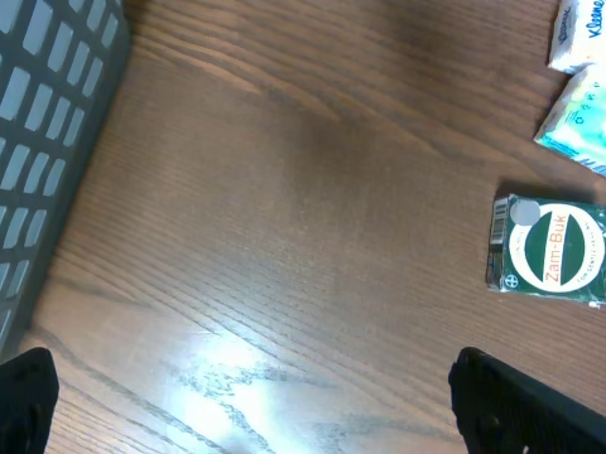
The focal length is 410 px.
Do I correct left or right to get aligned with the teal packet at (595,128)?
[A] right
[B] left
Answer: A
how far is the green Zam-Buk box at (551,233) off the gripper centerline, left or right?
[A] left: 19.1 centimeters
[B] right: 19.1 centimeters
Answer: B
Depth reading at the teal packet at (595,128)?
[A] 25.2 centimeters
[B] 47.9 centimeters
Answer: A
how far in front of the tool tip is the green Zam-Buk box at (551,233), along the approach
[A] 36.2 centimeters
[B] 54.8 centimeters
[C] 23.9 centimeters
[D] 15.8 centimeters
Answer: D
